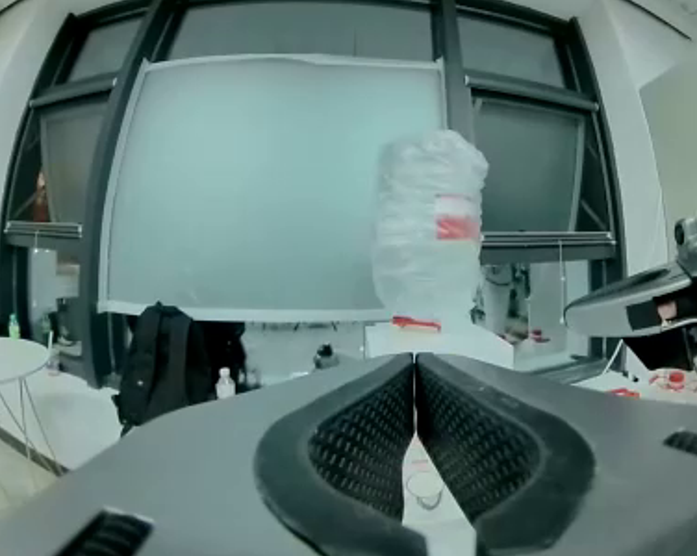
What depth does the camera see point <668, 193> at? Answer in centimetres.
roughly 74 centimetres

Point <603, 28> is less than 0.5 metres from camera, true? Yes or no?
no

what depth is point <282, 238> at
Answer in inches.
roughly 50 inches

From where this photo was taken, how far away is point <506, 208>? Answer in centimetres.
roughly 121 centimetres

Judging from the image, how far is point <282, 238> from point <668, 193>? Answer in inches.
roughly 73 inches

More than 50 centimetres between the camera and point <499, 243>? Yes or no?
yes

